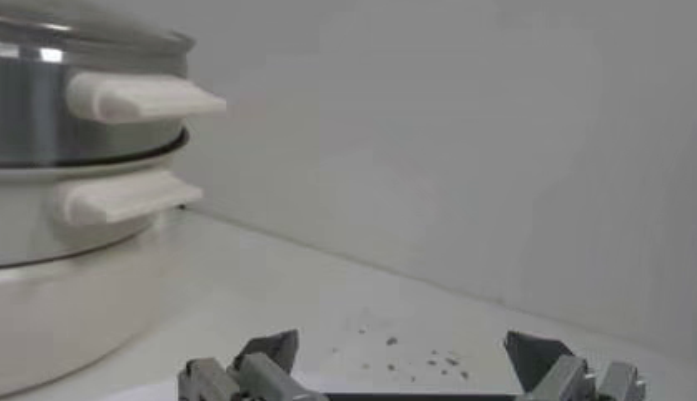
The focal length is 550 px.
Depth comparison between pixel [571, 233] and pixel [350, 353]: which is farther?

Pixel [571, 233] is deeper.

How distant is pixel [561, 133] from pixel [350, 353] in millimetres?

About 300 millimetres, straight-line.

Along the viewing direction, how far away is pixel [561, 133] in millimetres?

It's roughly 537 millimetres from the lens.

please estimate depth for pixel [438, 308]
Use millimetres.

562 millimetres or so.

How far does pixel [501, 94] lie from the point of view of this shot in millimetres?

Estimated at 548 millimetres.

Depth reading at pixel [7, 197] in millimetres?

The camera is 294 millimetres from pixel [7, 197].

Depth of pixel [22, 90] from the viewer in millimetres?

Maybe 280 millimetres.

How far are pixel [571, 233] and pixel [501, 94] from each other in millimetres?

Just about 162 millimetres.

